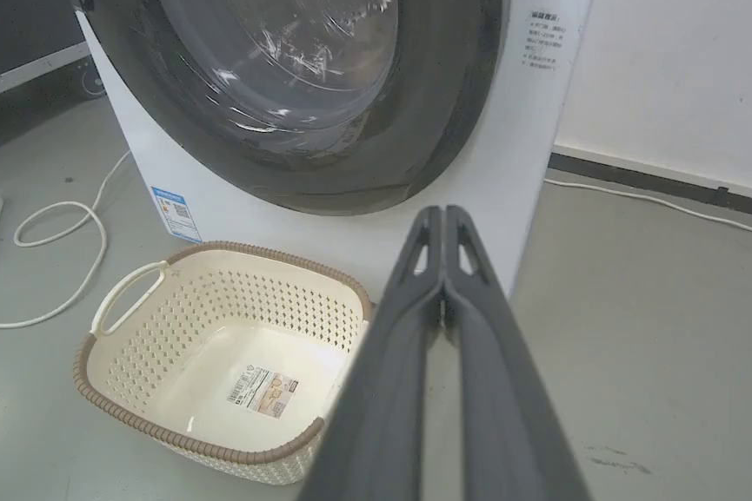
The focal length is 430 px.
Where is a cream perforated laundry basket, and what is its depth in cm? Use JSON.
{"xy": [216, 365], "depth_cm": 60.0}
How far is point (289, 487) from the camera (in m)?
0.489
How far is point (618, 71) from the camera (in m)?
0.848
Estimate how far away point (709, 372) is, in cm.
63.6
